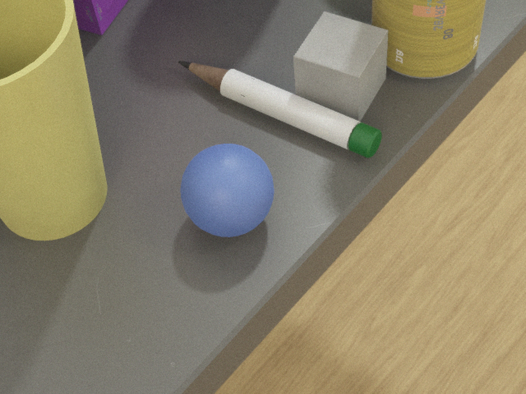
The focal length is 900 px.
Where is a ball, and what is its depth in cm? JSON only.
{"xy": [227, 190], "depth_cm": 36.5}
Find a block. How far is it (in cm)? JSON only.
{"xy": [341, 65], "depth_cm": 40.6}
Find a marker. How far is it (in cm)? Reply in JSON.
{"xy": [291, 108], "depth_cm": 41.9}
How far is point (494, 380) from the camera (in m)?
1.032
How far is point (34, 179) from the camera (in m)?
0.359
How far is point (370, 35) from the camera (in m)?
0.415
